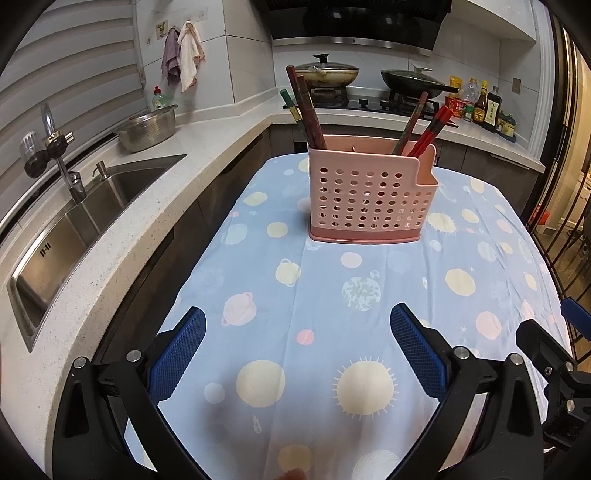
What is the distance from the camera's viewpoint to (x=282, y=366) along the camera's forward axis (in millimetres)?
212

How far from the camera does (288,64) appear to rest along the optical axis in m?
1.045

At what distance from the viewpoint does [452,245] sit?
12.58 inches

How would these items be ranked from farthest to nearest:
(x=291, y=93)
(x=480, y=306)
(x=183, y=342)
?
(x=291, y=93), (x=480, y=306), (x=183, y=342)

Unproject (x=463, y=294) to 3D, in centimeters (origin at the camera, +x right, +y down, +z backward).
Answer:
(23.7, 7.8, -25.2)

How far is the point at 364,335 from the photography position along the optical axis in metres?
0.232

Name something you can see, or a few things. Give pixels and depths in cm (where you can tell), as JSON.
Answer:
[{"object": "blue planet-print cloth", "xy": [314, 295], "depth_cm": 27.5}, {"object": "pink perforated utensil holder", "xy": [369, 196], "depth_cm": 28.0}, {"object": "steel sink", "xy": [85, 222]}]

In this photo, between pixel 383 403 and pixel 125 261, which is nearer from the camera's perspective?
pixel 383 403

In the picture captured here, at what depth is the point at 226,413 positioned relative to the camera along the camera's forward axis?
0.172 m

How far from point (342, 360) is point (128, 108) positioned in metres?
1.145

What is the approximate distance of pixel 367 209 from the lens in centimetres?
29.7

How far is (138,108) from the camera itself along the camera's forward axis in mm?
719

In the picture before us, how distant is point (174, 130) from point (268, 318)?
0.822 meters

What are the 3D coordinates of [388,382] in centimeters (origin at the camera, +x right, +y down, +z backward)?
(9.7, 15.0, -19.0)

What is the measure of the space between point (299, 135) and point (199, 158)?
462 mm

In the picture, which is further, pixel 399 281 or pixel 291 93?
pixel 291 93

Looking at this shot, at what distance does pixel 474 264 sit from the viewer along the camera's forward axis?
0.936 ft

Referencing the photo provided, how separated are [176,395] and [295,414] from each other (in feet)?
0.430
